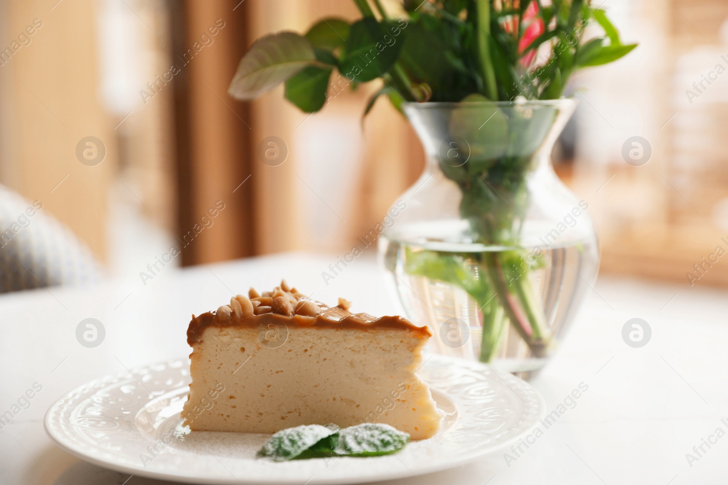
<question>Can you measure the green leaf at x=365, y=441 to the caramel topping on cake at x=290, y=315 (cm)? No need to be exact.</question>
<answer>8 cm</answer>
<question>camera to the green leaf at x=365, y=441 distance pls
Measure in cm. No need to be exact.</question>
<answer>46 cm</answer>
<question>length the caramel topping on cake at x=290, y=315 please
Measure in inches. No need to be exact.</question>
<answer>4 in</answer>
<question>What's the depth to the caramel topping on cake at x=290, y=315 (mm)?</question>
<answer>511 mm</answer>
